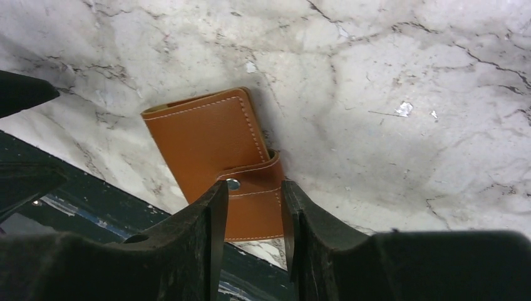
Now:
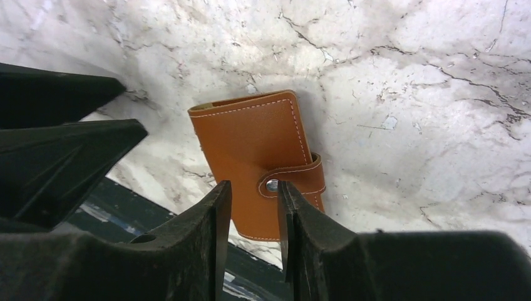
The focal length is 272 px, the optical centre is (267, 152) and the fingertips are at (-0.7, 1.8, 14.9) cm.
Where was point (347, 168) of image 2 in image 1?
[353, 158]
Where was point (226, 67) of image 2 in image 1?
[223, 41]
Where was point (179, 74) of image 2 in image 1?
[165, 48]
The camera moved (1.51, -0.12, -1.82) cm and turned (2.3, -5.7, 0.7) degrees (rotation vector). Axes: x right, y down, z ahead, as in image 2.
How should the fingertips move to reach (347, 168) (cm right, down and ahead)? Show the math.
Match in image 1: (353, 158)
Lens distortion: small
Corrected for the turn = (353, 158) rotated by (-2.3, 5.7, -0.7) degrees = (384, 168)
Parallax in x = 384 − 347 = 37 px
Pixels from centre = 384 − 267 = 117 px
Depth = (focal length × move right − pixels from centre × move ahead) / parallax = (272 × 1.51 − 117 × (-1.82)) / 37 = (410.72 − (-212.94)) / 37 = 623.66 / 37 = 16.9 cm
Right of the camera = (x − centre x) × depth / focal length = (347 − 267) × 16.9 / 272 = 5.0 cm
Down from the camera = (y − centre y) × depth / focal length = (168 − 152) × 16.9 / 272 = 1.0 cm
From the fingertips = (right, down, depth) − fingertips = (5.0, 1.0, 16.9) − (-0.7, 1.8, 14.9) = (5.7, -0.8, 2.0) cm
Between the fingers? no
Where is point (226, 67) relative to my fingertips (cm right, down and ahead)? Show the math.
Match in image 1: (223, 41)
Lens distortion: small
Corrected for the turn = (223, 41) rotated by (-2.3, 5.7, -0.7) degrees = (250, 55)
Parallax in x = 250 − 226 = 24 px
Pixels from centre = 250 − 267 = -17 px
Depth = (focal length × move right − pixels from centre × move ahead) / parallax = (272 × 1.51 − (-17) × (-1.82)) / 24 = (410.72 − 30.94) / 24 = 379.78 / 24 = 15.8 cm
Right of the camera = (x − centre x) × depth / focal length = (226 − 267) × 15.8 / 272 = -2.4 cm
Down from the camera = (y − centre y) × depth / focal length = (67 − 152) × 15.8 / 272 = -4.9 cm
From the fingertips = (right, down, depth) − fingertips = (-2.4, -4.9, 15.8) − (-0.7, 1.8, 14.9) = (-1.7, -6.7, 0.9) cm
Between the fingers? no
